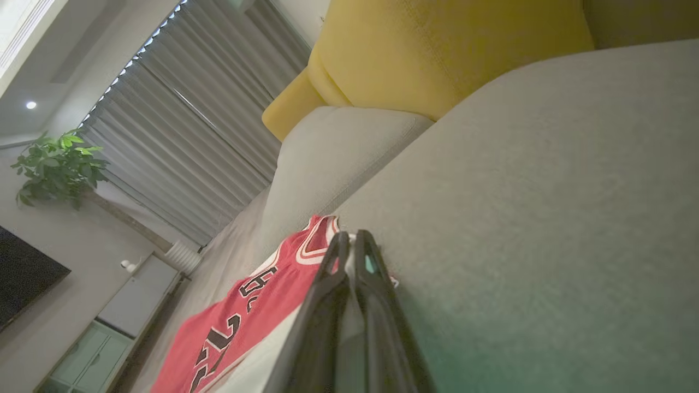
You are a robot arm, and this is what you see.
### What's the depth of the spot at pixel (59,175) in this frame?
Approximately 8.0 ft.

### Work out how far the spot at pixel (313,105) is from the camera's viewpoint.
Roughly 8.6 ft from the viewpoint.

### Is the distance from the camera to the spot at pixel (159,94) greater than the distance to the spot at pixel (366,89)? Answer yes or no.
yes

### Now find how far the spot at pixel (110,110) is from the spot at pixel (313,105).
That's roughly 8.3 ft.

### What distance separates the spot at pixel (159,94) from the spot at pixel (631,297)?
About 13.5 ft.

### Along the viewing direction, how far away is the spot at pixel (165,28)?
9.4 ft.

